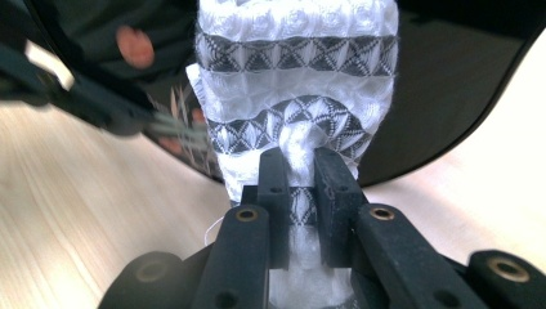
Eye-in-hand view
is the glossy tray at [451, 83] closer than 20 centimetres to the camera
Reply YES or NO.
YES

Tell me the distance from the viewpoint to the bunched cloth at [296, 71]. In cm, please.
9.5 centimetres

For this image, determine the depth of the spot at pixel [487, 155]. In cm, please.
20.2 centimetres

Camera-wise, the spot at pixel [518, 191] or the spot at pixel [152, 57], which is closer?
the spot at pixel [152, 57]

Determine whether the spot at pixel [215, 107] is positioned farther from the camera than the spot at pixel [222, 187]. Reply YES or NO.
NO

